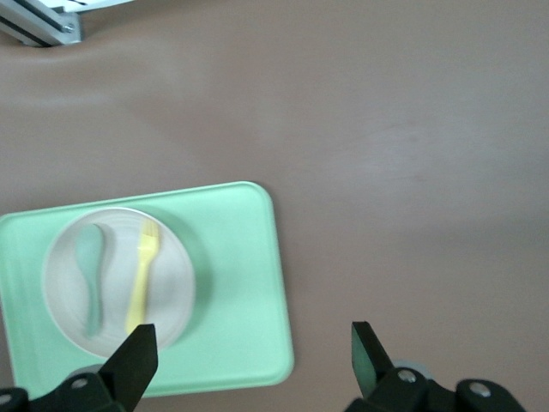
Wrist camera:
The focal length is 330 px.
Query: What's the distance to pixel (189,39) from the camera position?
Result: about 42.1 centimeters
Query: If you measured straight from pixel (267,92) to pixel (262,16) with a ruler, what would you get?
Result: about 9.4 centimeters
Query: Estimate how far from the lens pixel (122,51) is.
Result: about 42.6 centimeters
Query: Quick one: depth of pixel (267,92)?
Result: about 41.9 centimeters
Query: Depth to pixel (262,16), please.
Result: about 41.4 centimeters
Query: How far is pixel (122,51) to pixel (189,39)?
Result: about 8.9 centimeters
